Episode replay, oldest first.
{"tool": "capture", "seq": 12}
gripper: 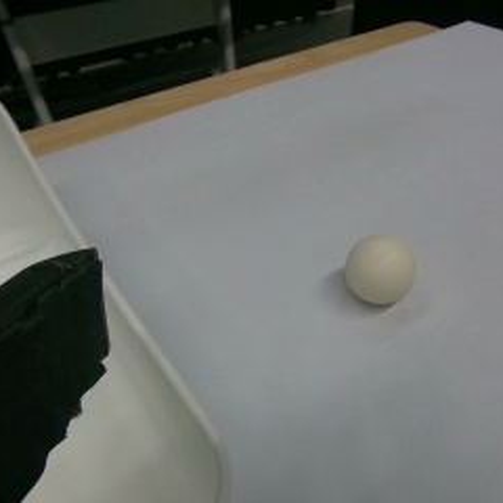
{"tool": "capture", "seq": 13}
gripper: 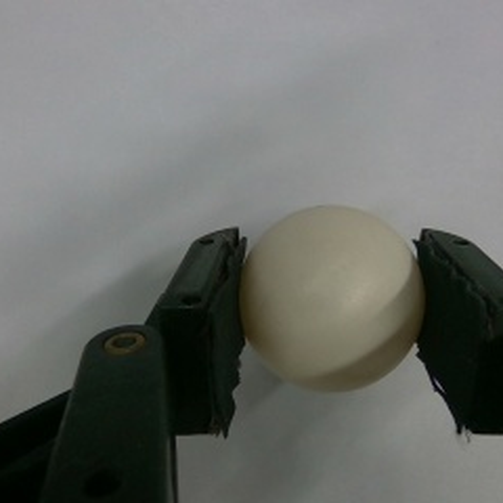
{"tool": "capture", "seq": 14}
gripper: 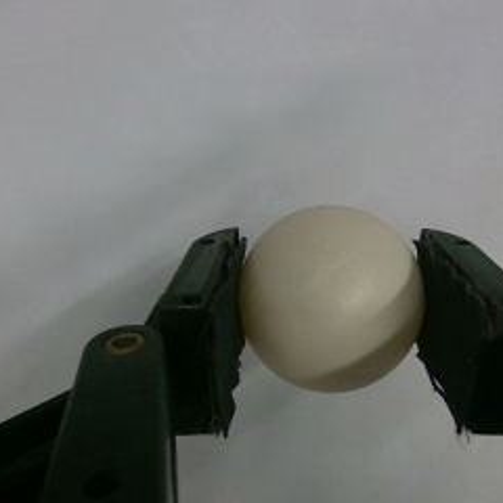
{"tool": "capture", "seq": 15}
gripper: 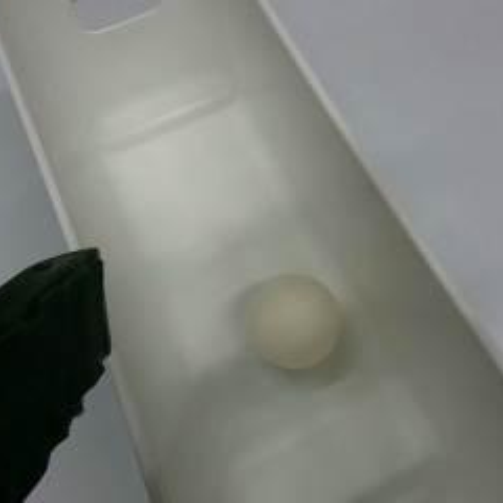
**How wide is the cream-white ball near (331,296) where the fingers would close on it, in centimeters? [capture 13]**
roughly 3.3 cm

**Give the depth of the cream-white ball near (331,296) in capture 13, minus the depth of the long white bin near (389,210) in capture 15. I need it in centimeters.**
-6.5 cm

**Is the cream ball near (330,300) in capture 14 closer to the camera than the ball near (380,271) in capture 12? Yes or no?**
yes

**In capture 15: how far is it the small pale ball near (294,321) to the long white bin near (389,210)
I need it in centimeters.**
roughly 7.2 cm

